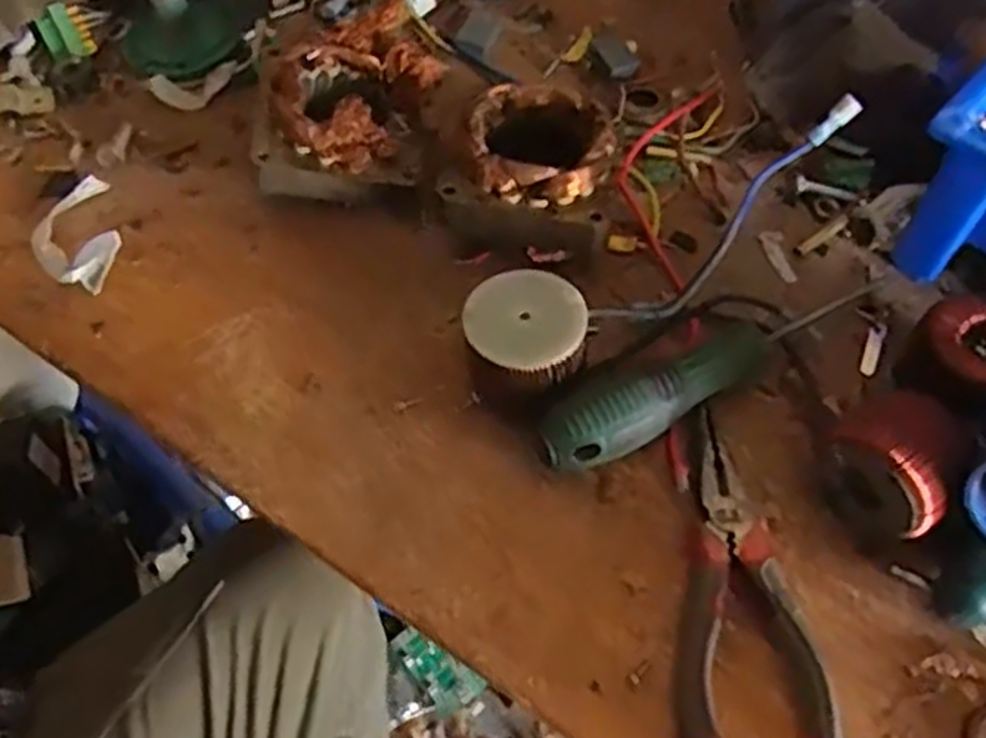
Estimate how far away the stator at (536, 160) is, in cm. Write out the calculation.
Edges: (437, 171), (606, 170)
Real span ~ 8.2 cm
Span in the image = sqrt((606 - 437)**2 + (171 - 170)**2) = 169 px
Focal length ~ 890 px
Depth = focal length * real span / span in the image = 890 * 8.2 / 169 = 43.2 cm
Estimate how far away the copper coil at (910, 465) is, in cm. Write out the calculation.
Edges: (826, 452), (976, 452)
Real span ~ 6.0 cm
Span in the image = 976 - 826 = 150 px
Depth = focal length * real span / span in the image = 890 * 6.0 / 150 = 35.6 cm
